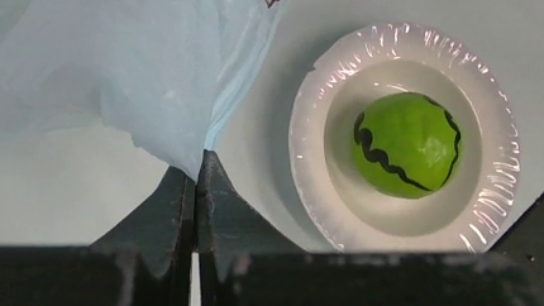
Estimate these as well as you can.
| gripper opening for the green fruit seen at [406, 140] | 3.0 inches. |
| camera-to-plate seen at [381, 61] distance | 16.5 inches. |
| depth of the green fruit seen at [406, 140] | 13.9 inches. |
